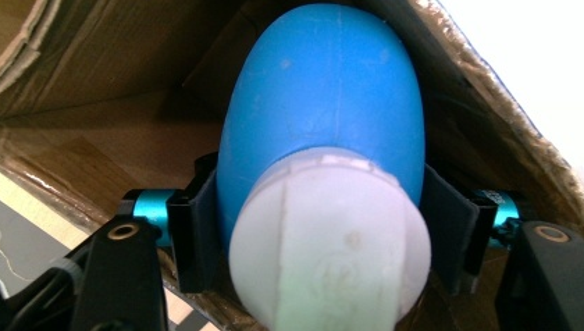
Check the photo: how much farther is the surface at (91,120) than the surface at (45,20)?
(A) 75 millimeters
(B) 28 millimeters
(C) 17 millimeters
(D) 45 millimeters
Answer: D
I need to know which of the surface at (554,52) and the surface at (13,219) is farther from the camera.
(A) the surface at (554,52)
(B) the surface at (13,219)
Answer: B
Work out how far the bulb located at (326,131) is from the camera's viewpoint.
(A) 140 millimeters
(B) 99 millimeters
(C) 197 millimeters
(D) 70 millimeters
Answer: D
Say which is nearer to the lens: the surface at (516,64) or the surface at (131,84).
(A) the surface at (131,84)
(B) the surface at (516,64)
Answer: A
